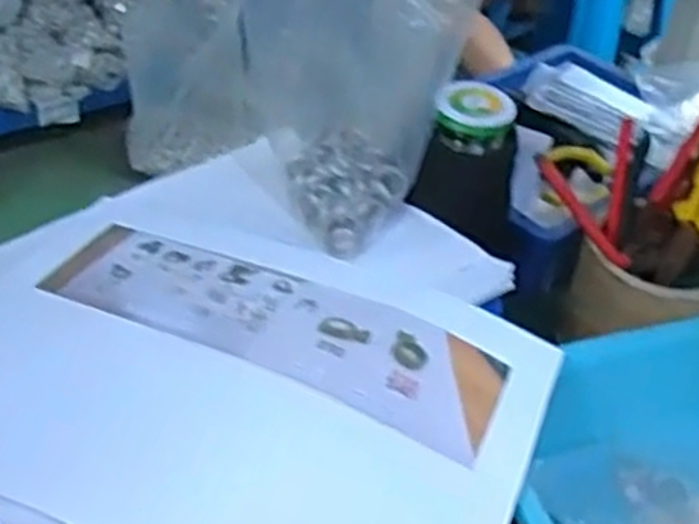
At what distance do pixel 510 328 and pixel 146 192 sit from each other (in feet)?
0.79

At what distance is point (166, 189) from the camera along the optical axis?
1.947 ft

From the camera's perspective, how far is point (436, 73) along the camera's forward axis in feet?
1.83

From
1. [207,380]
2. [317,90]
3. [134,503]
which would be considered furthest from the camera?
[317,90]

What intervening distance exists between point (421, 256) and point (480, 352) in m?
0.07

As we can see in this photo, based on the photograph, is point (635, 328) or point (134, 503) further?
point (635, 328)

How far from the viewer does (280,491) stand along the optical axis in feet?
1.45

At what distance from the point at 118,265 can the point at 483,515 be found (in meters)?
0.24

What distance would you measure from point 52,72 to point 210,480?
1.62m

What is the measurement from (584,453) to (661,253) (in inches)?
5.29

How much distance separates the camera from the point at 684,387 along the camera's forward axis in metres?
0.58

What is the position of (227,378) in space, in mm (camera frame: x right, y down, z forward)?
(-59, 57, 470)

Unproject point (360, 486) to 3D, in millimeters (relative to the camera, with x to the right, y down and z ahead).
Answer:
(5, 106, 449)

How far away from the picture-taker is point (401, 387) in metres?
0.48

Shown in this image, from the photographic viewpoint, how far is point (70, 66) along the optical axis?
190.4cm

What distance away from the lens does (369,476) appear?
45.2cm

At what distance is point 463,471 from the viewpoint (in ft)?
1.50

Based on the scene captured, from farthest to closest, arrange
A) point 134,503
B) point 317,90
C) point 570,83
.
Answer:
point 570,83, point 317,90, point 134,503

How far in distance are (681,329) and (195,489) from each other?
0.32 m

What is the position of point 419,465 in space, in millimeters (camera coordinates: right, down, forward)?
(34, 98, 458)

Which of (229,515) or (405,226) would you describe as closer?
(229,515)

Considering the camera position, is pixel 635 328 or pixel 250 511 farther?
pixel 635 328

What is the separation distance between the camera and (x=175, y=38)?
177.7 cm
